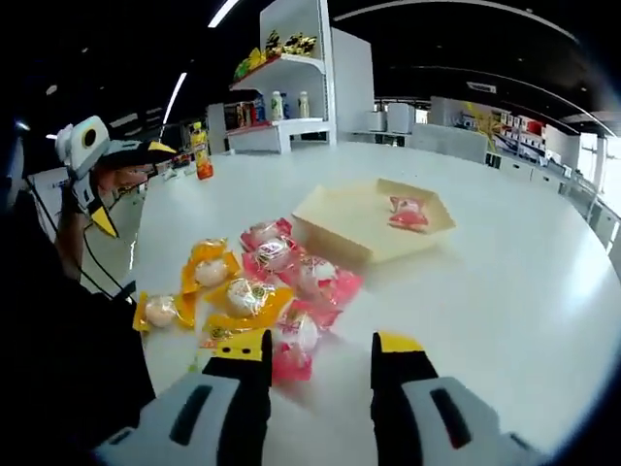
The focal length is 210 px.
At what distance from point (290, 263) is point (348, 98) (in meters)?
3.074

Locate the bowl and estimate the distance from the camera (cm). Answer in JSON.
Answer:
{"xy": [375, 220], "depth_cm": 27.3}

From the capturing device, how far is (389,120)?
2.134 m

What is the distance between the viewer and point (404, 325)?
0.451 ft

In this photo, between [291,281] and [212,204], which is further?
[212,204]

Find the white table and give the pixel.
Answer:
(505, 282)

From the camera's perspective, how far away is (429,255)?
207 mm

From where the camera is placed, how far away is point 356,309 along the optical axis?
158mm

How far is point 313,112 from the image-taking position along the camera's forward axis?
41.28 inches

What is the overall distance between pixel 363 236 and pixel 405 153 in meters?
0.718

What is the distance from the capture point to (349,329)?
14.1 centimetres

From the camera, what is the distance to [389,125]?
7.112 ft

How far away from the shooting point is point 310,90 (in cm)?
98.9

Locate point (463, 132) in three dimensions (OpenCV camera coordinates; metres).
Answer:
(0.734, -0.517, 0.758)

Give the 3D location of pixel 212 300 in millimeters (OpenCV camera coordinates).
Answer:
(-99, 62, 163)

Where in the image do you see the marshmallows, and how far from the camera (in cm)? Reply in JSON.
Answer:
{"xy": [261, 288], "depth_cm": 16.4}

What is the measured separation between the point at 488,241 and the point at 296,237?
0.876 ft

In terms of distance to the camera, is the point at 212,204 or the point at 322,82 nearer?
the point at 212,204

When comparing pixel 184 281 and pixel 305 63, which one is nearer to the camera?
pixel 184 281

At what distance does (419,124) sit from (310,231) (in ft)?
3.538
